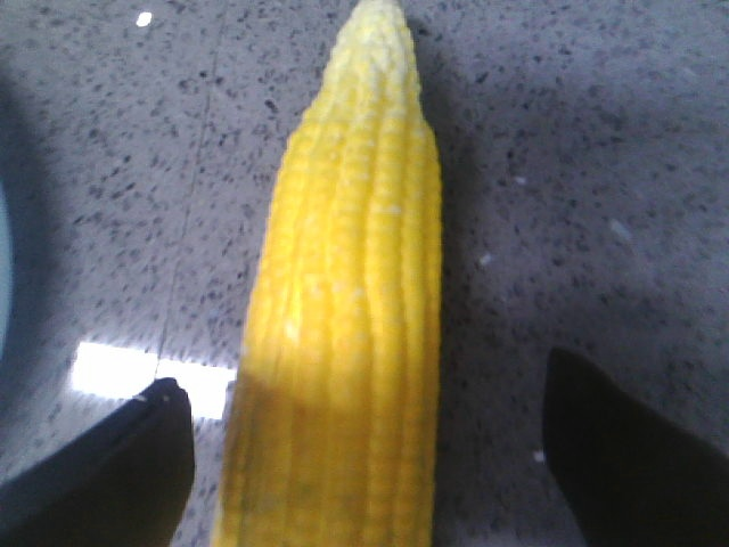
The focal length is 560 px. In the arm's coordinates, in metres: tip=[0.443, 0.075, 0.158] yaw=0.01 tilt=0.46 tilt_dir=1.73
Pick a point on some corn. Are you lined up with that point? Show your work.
Corn: pixel (330, 460)
Spot straight below the gripper: (375, 412)
Offset right in the picture ≈ -0.010 m
Offset up in the picture ≈ -0.009 m
Picture right, in the arm's axes = (cos(yaw), sin(yaw)) = (cos(0.01), sin(0.01)) = (1.000, 0.010)
Picture up, in the arm's axes = (-sin(yaw), cos(yaw)) = (-0.010, 1.000)
Move = offset right × picture right + offset up × picture up = -0.010 × (1.000, 0.010) + (-0.009) × (-0.010, 1.000) = (-0.010, -0.009) m
Target = tip + move = (0.443, 0.075) + (-0.010, -0.009) = (0.433, 0.066) m
Distance to move = √((-0.010)² + (-0.009)²) = 0.013 m
Lined up (within 0.02 m)? 0.013 < 0.02, so yes
